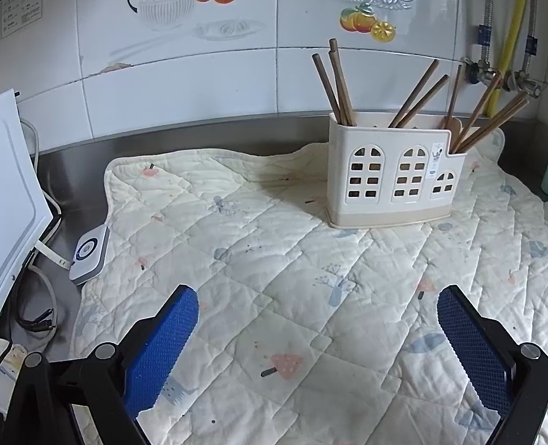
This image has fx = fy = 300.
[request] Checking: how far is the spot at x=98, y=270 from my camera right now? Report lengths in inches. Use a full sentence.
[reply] The range from the camera to the spot at x=98, y=270 is 13 inches.
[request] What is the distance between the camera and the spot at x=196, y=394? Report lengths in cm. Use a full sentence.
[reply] From the viewpoint of this photo, the spot at x=196, y=394 is 22 centimeters away.
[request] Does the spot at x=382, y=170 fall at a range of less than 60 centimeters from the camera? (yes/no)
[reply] Yes
